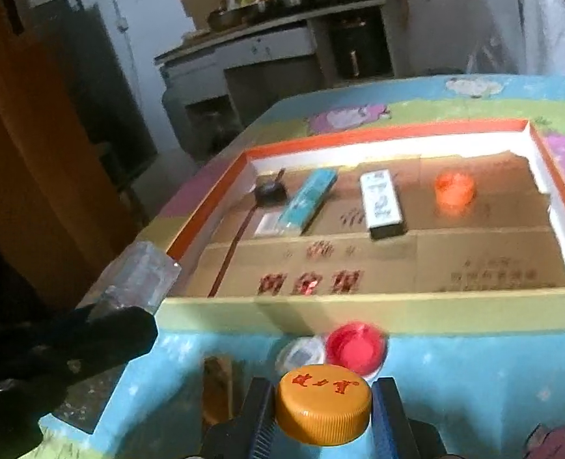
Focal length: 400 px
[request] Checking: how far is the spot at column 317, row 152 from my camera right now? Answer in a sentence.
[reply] The camera is 41.2 cm from the spot at column 317, row 152.
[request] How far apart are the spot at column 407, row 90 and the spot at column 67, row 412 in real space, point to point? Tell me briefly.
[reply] 59.3 cm
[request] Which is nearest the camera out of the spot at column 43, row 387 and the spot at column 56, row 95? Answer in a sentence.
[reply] Pretty sure it's the spot at column 43, row 387.
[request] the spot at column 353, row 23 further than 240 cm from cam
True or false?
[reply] False.
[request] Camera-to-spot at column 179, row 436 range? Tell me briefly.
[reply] Looks like 20.5 cm.
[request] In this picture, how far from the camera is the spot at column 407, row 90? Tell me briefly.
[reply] 57.1 cm or so.
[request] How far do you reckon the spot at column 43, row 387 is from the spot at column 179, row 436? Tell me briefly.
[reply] 13.6 cm
